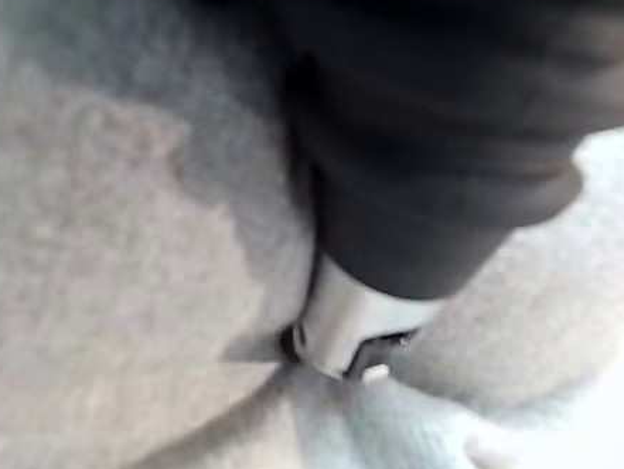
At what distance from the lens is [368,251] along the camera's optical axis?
72 mm

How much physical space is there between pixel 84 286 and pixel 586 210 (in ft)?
0.296

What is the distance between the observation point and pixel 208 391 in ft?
0.279

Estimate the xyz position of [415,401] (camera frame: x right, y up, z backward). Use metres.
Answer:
(0.022, -0.035, -0.093)

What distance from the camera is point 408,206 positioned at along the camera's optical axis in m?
0.064

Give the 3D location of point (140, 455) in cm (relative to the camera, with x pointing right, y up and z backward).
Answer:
(-3.3, -4.2, -8.1)

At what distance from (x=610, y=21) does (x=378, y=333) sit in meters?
0.058

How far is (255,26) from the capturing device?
69mm

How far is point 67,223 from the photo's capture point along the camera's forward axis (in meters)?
0.064

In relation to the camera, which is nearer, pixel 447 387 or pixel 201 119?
pixel 201 119

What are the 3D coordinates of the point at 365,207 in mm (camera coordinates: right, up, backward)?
(8, 4, -68)

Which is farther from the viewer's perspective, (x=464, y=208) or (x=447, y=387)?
(x=447, y=387)

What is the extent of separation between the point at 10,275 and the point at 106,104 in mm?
30

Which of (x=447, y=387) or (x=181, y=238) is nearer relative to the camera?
(x=181, y=238)

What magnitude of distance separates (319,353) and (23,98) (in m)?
0.069

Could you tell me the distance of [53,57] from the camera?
5.9cm

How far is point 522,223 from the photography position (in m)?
0.066

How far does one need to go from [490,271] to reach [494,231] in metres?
0.022

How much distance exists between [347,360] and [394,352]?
0.036 ft

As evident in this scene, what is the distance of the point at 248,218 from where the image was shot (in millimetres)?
74

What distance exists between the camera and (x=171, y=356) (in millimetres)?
80
